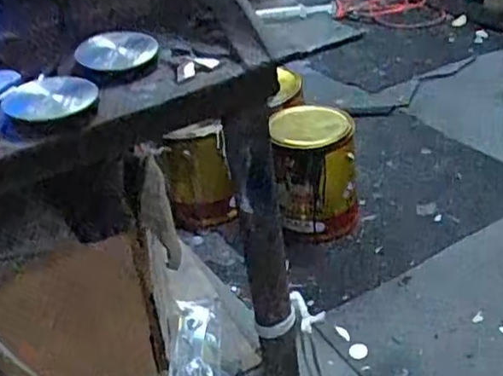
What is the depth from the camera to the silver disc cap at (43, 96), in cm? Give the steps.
Edge pixels: (0, 99), (98, 99)
Real size across the line of sight ≈ 6.3 cm
Apparent size = 98 − 0 = 98 px
Focal length ≈ 640 px
Depth = focal length × real size / apparent size = 640 × 6.3 / 98 = 41.1 cm
